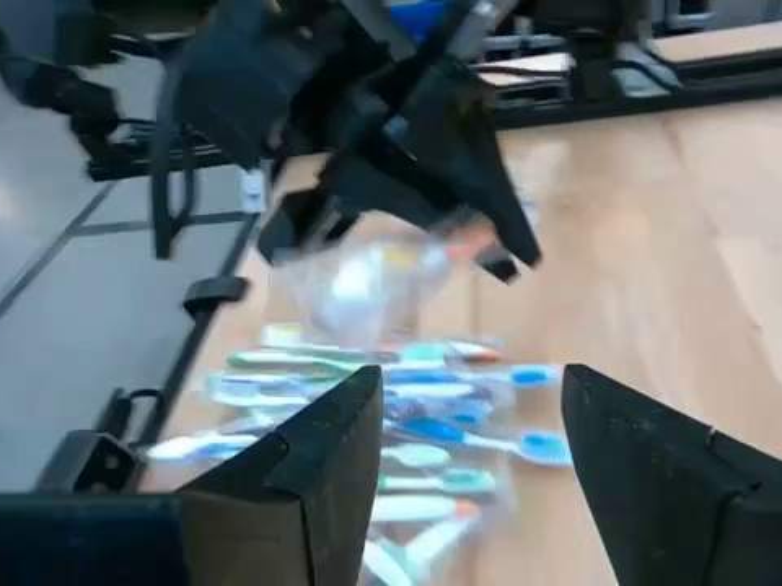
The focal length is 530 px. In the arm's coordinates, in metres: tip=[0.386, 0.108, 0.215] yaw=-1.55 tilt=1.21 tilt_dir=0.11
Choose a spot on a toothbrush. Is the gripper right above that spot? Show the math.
Toothbrush: at (541, 446)
Going straight down, the gripper lands: below the image
Gap right in the image ≈ 0.019 m
Gap up in the image ≈ 0.100 m
Image right, in the arm's axes = (cos(yaw), sin(yaw)) = (cos(-1.55), sin(-1.55)) = (0.021, -1.000)
Image up, in the arm's axes = (-sin(yaw), cos(yaw)) = (1.000, 0.021)
Move = gap right * image right + gap up * image up = 0.019 * (0.021, -1.000) + 0.100 * (1.000, 0.021) = (0.100, -0.017) m
New position = tip + move = (0.386, 0.108) + (0.100, -0.017) = (0.486, 0.091) m
Distance to move = sqrt(0.100^2 + (-0.017)^2) = 0.101 m
Lined up (within 0.02 m)? 0.101 >= 0.02, so no
